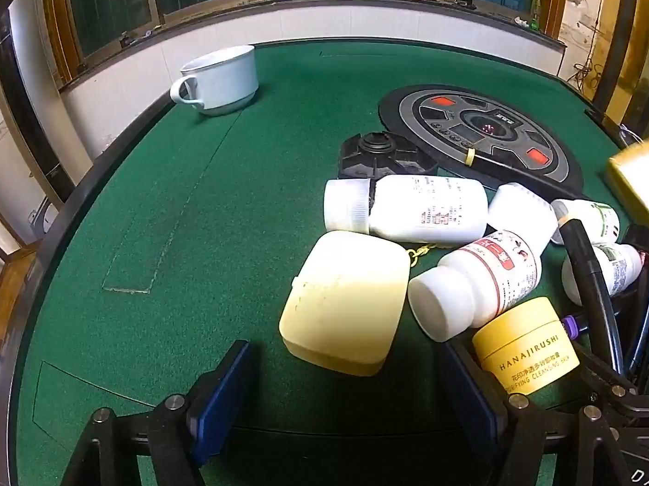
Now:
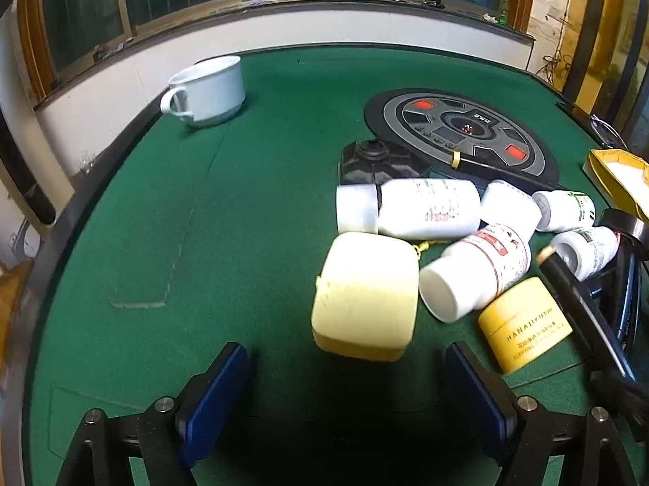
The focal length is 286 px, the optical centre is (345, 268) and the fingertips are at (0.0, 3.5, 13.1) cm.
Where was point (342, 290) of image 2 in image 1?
[317, 294]
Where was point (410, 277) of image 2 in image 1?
[396, 285]
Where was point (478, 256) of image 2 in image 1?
[478, 267]
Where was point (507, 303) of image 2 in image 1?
[507, 324]
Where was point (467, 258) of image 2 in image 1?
[465, 269]
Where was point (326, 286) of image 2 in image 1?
[301, 288]
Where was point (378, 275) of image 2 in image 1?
[356, 281]
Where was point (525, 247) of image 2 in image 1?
[535, 260]
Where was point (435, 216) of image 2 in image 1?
[433, 217]
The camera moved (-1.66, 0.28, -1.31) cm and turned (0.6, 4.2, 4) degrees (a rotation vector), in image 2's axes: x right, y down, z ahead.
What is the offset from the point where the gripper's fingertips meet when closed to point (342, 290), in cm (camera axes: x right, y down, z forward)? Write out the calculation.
Same point in image 1: (317, 294)
Lens distortion: small
Without the rotation = (317, 294) rotated by (-0.6, -4.2, -4) degrees = (298, 300)
Shift in x = 298 - 342 = -44 px
Pixels from centre = 298 - 345 = -47 px
Depth = (focal length * move right - pixels from centre * move ahead) / shift = (286 * (-1.66) - (-47) * (-1.31)) / (-44) = (-474.76 - 61.57) / (-44) = -536.33 / (-44) = 12.2 cm
Right of the camera = (x - centre x) * depth / focal length = (342 - 345) * 12.2 / 286 = -0.1 cm
Down from the camera = (y - centre y) * depth / focal length = (290 - 268) * 12.2 / 286 = 0.9 cm
Offset = (right, down, depth) - fingertips = (-0.1, 0.9, 12.2) - (0.0, 3.5, 13.1) = (-0.1, -2.6, -0.9) cm
Between the fingers? no
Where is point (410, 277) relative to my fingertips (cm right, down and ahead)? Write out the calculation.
Same point in image 1: (396, 285)
Lens distortion: small
Without the rotation = (396, 285) rotated by (-0.6, -4.2, -4) degrees = (376, 285)
Shift in x = 376 - 410 = -34 px
Pixels from centre = 376 - 345 = 31 px
Depth = (focal length * move right - pixels from centre * move ahead) / shift = (286 * (-1.66) - 31 * (-1.31)) / (-34) = (-474.76 - (-40.61)) / (-34) = -434.15 / (-34) = 12.8 cm
Right of the camera = (x - centre x) * depth / focal length = (410 - 345) * 12.8 / 286 = 2.9 cm
Down from the camera = (y - centre y) * depth / focal length = (277 - 268) * 12.8 / 286 = 0.4 cm
Offset = (right, down, depth) - fingertips = (2.9, 0.4, 12.8) - (0.0, 3.5, 13.1) = (2.9, -3.1, -0.3) cm
Between the fingers? no
